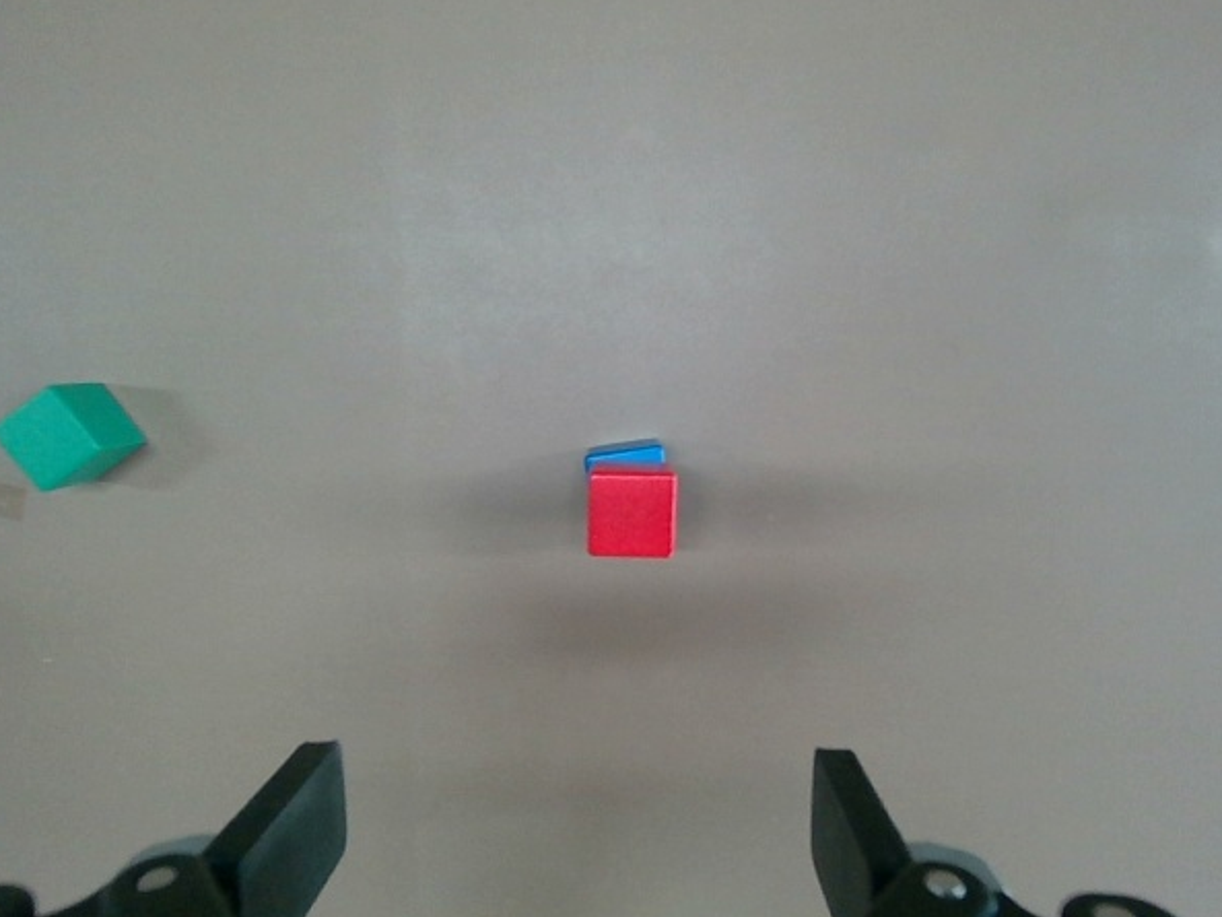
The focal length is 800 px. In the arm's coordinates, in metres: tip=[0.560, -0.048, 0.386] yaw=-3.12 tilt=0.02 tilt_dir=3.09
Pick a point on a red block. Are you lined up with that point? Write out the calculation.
Red block: at (629, 497)
Going straight down, the gripper lands at: (603, 521)
Offset right in the picture ≈ 0.014 m
Offset up in the picture ≈ 0.014 m
Picture right, in the arm's axes = (cos(yaw), sin(yaw)) = (cos(-3.12), sin(-3.12)) = (-1.000, -0.022)
Picture up, in the arm's axes = (-sin(yaw), cos(yaw)) = (0.022, -1.000)
Move = offset right · picture right + offset up · picture up = 0.014 · (-1.000, -0.022) + 0.014 · (0.022, -1.000) = (-0.014, -0.014) m
Goal = tip + move = (0.560, -0.048) + (-0.014, -0.014) = (0.546, -0.062) m
Distance to move = √((-0.014)² + (-0.014)²) = 0.01980 m
Lined up (within 0.02 m)? 0.01980 < 0.02, so yes
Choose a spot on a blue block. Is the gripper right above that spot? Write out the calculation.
Blue block: at (629, 452)
Going straight down, the gripper lands at: (603, 521)
Offset right in the picture ≈ 0.016 m
Offset up in the picture ≈ 0.035 m
Picture right, in the arm's axes = (cos(yaw), sin(yaw)) = (cos(-3.12), sin(-3.12)) = (-1.000, -0.022)
Picture up, in the arm's axes = (-sin(yaw), cos(yaw)) = (0.022, -1.000)
Move = offset right · picture right + offset up · picture up = 0.016 · (-1.000, -0.022) + 0.035 · (0.022, -1.000) = (-0.015, -0.035) m
Goal = tip + move = (0.560, -0.048) + (-0.015, -0.035) = (0.545, -0.083) m
Distance to move = √((-0.015)² + (-0.035)²) = 0.038 m
Lined up (within 0.02 m)? 0.038 ≥ 0.02, so no
